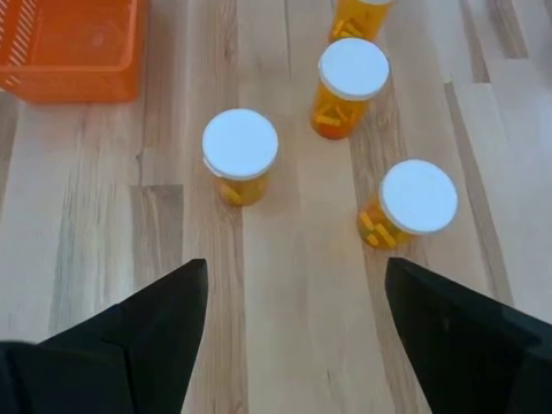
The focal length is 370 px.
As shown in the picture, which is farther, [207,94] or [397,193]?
[207,94]

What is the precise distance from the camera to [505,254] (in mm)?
282

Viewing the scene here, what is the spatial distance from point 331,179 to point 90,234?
18.2cm

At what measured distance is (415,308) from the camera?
3.49 inches

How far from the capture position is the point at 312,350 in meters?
0.250

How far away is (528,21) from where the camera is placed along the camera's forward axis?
0.356m

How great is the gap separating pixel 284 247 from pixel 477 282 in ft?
0.472

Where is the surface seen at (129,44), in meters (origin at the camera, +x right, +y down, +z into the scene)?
(-0.099, -0.110, 0.250)

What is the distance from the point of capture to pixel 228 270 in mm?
262

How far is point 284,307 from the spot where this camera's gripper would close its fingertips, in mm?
155

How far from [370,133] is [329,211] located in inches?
3.00

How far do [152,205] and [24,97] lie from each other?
13.1 cm

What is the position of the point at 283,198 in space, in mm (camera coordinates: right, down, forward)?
(5, -6, 282)

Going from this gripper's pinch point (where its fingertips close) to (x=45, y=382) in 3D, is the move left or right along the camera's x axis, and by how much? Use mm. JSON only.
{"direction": "left", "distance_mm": 34}

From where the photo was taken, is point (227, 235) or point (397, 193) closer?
point (397, 193)

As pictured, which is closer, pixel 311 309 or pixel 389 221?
pixel 389 221

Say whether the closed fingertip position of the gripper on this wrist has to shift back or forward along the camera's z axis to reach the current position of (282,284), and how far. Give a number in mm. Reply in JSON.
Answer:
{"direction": "forward", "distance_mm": 152}

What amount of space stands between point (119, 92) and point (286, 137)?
132 millimetres

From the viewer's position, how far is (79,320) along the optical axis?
24.4 centimetres

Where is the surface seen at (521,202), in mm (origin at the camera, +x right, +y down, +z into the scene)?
(194, -3, 296)

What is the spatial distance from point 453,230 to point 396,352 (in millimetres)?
102

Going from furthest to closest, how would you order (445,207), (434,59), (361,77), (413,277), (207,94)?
(434,59), (207,94), (361,77), (445,207), (413,277)

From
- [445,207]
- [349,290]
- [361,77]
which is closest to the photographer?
[445,207]

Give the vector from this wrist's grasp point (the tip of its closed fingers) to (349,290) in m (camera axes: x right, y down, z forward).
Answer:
(0.044, 0.039, 0.155)

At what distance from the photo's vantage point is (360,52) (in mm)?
249

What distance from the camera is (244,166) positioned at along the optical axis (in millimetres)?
216

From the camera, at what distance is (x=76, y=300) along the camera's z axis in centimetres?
24.8
